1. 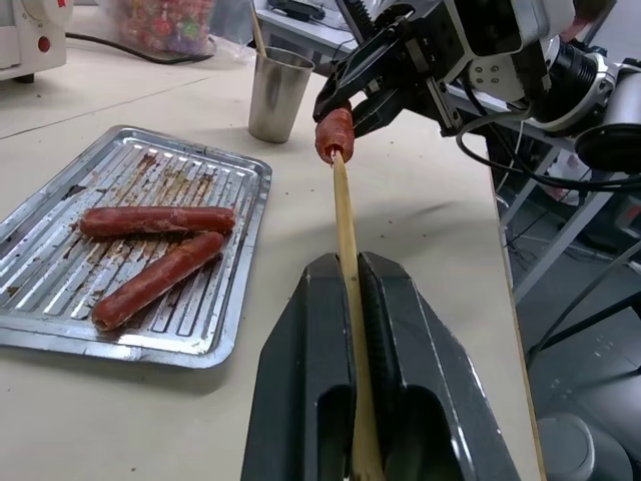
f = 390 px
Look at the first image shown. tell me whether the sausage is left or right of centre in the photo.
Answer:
Left.
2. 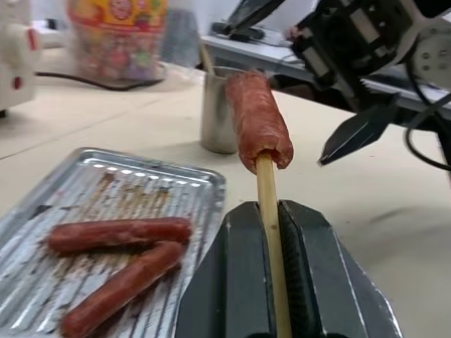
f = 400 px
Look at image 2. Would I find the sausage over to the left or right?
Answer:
Left.
